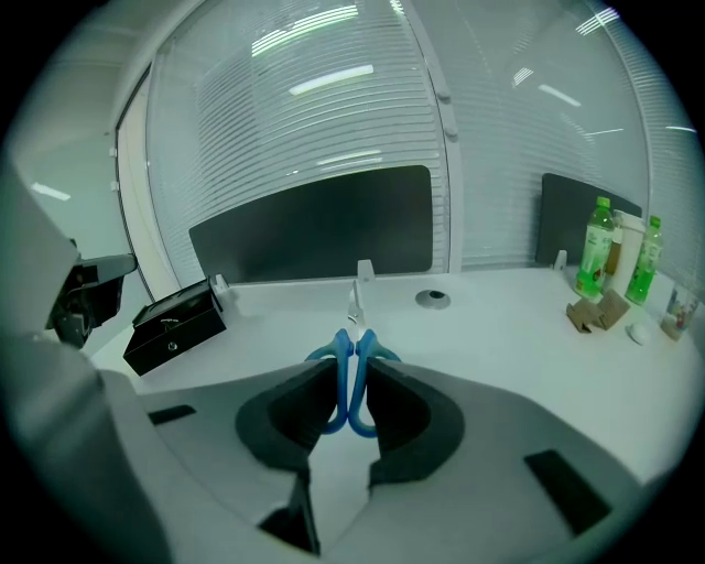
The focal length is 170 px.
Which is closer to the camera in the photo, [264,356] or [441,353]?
[441,353]

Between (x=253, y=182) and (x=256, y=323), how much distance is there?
1.286 feet

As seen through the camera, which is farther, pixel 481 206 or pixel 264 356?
pixel 481 206

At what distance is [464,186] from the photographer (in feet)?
0.995

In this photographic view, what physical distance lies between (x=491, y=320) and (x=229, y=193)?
734mm

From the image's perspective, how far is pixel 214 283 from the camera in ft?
1.817

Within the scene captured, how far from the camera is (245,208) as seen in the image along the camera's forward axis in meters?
0.393

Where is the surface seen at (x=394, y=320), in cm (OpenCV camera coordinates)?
(7.5, 6.9, 27.3)

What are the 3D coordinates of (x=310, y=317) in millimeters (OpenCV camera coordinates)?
(-80, 75, 316)

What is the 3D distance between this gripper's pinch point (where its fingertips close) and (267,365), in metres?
0.181

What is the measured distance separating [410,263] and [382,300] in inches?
4.70

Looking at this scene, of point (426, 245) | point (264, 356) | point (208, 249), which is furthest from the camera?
point (208, 249)

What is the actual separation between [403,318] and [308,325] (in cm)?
17.0

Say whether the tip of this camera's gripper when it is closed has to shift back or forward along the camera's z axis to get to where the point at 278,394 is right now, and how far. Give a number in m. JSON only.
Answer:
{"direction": "back", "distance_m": 0.050}

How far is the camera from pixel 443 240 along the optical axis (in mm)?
365

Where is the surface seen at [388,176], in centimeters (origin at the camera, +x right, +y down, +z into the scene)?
(7.7, -21.1, 30.6)

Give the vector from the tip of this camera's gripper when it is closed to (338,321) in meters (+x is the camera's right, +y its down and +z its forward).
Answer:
(-0.015, 0.023, 0.189)

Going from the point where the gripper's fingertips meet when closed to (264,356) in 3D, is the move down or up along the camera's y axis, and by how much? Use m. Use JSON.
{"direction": "down", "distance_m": 0.070}

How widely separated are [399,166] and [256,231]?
39.6 cm

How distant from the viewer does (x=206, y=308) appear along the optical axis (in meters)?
0.351

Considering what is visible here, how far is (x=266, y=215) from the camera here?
392mm

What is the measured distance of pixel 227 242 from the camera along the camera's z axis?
455 mm

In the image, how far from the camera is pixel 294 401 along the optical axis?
61mm

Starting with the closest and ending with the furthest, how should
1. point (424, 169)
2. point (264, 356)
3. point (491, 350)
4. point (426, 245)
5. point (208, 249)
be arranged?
1. point (491, 350)
2. point (264, 356)
3. point (424, 169)
4. point (426, 245)
5. point (208, 249)

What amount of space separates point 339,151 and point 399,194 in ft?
0.587

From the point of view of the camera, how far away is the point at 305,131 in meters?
0.324

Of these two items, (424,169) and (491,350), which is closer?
(491,350)
